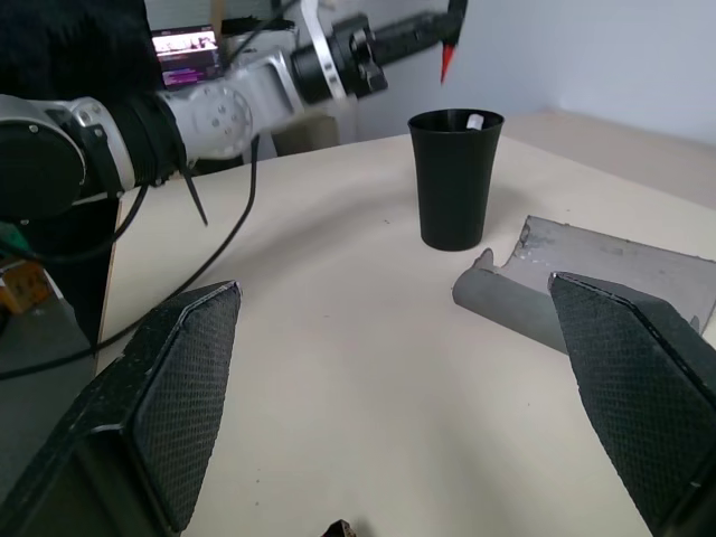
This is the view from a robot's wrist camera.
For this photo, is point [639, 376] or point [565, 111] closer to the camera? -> point [639, 376]
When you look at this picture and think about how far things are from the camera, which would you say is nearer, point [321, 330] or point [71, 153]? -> point [71, 153]
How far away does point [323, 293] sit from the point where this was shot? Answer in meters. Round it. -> 0.37
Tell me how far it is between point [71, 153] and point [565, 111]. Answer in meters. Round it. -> 0.81
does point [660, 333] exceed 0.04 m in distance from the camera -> yep
